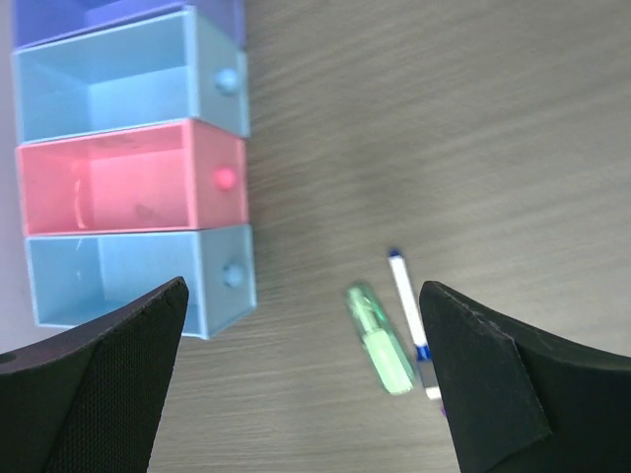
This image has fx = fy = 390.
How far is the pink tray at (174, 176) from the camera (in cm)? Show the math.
True size ≈ 18.1 cm
Opposite edges: (21, 183), (244, 172)
Size in pixels = √((244 − 21)² + (183 − 172)²) = 223 px
Distance from the camera = focal length × true size / size in pixels = 390 × 18.1 / 223 = 31.7 cm
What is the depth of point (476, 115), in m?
0.273
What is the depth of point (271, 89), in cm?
31.8
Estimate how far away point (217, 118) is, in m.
0.280
